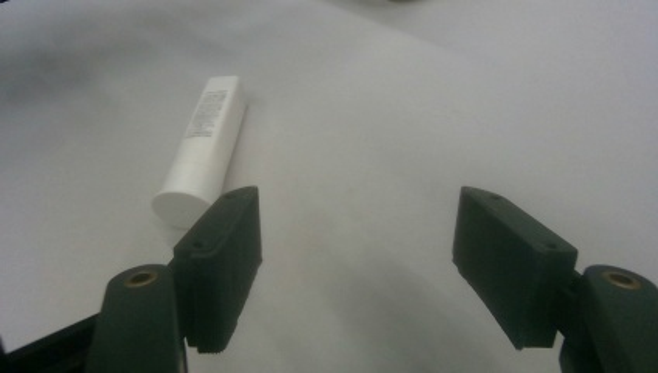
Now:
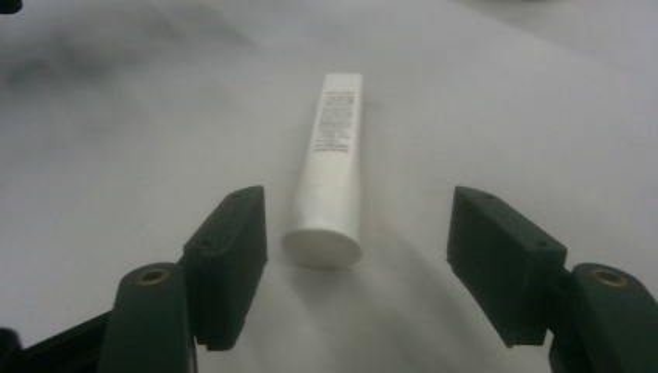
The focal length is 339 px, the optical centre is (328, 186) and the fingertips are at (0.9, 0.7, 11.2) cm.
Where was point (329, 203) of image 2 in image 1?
[188, 174]
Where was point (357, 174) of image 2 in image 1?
[220, 153]
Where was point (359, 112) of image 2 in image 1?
[228, 106]
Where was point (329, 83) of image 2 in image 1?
[210, 85]
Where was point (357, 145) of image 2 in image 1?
[224, 132]
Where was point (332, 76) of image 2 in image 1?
[214, 80]
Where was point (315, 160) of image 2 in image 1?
[185, 144]
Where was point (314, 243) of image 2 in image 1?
[179, 204]
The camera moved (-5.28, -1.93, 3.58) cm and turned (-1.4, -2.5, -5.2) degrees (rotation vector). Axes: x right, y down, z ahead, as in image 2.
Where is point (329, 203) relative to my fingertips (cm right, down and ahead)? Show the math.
In image 1: (188, 174)
Lens distortion: small
With the camera's turn undone = (188, 174) rotated by (1.4, 2.5, 5.2) degrees = (207, 154)
Shift in x = 207 - 329 = -122 px
Pixels from centre = 207 - 328 = -121 px
Depth = (focal length × move right - pixels from centre × move ahead) / shift = (339 × (-5.28) - (-121) × 3.58) / (-122) = (-1789.92 - (-433.18)) / (-122) = -1356.74 / (-122) = 11.1 cm
Right of the camera = (x - centre x) × depth / focal length = (329 - 328) × 11.1 / 339 = 0.0 cm
Down from the camera = (y - centre y) × depth / focal length = (203 - 186) × 11.1 / 339 = 0.6 cm
From the fingertips = (right, down, depth) - fingertips = (0.0, 0.6, 11.1) - (0.9, 0.7, 11.2) = (-0.9, -0.1, -0.1) cm
Would the fingertips close on that exact spot? yes
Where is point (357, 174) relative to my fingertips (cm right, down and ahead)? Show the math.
In image 1: (220, 153)
Lens distortion: small
With the camera's turn undone = (220, 153) rotated by (1.4, 2.5, 5.2) degrees = (240, 136)
Shift in x = 240 - 357 = -117 px
Pixels from centre = 240 - 328 = -88 px
Depth = (focal length × move right - pixels from centre × move ahead) / shift = (339 × (-5.28) - (-88) × 3.58) / (-117) = (-1789.92 - (-315.04)) / (-117) = -1474.88 / (-117) = 12.6 cm
Right of the camera = (x - centre x) × depth / focal length = (357 - 328) × 12.6 / 339 = 1.1 cm
Down from the camera = (y - centre y) × depth / focal length = (174 - 186) × 12.6 / 339 = -0.4 cm
From the fingertips = (right, down, depth) - fingertips = (1.1, -0.4, 12.6) - (0.9, 0.7, 11.2) = (0.2, -1.1, 1.4) cm
Would the fingertips close on that exact spot? no
